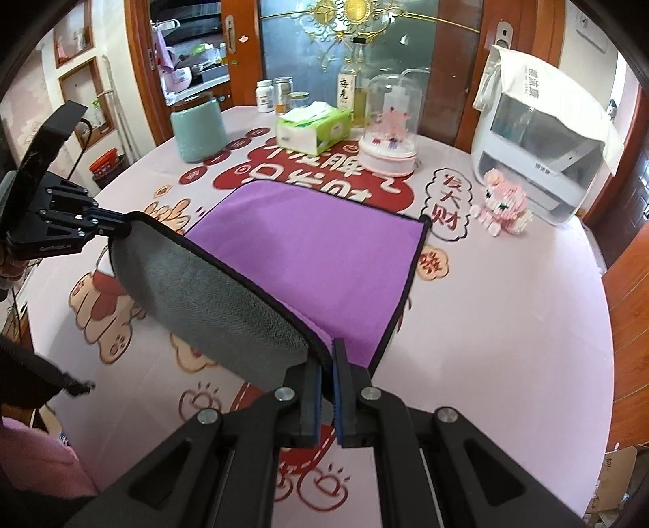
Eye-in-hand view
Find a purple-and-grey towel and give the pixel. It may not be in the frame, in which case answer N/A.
x=325, y=252

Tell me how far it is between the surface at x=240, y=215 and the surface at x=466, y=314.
Somewhere around 30.8 centimetres.

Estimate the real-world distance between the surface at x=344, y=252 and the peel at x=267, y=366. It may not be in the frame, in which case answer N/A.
N/A

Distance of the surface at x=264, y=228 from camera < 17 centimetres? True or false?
False.

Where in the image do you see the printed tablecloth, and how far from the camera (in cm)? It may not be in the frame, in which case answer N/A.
x=507, y=305, 24.5 centimetres

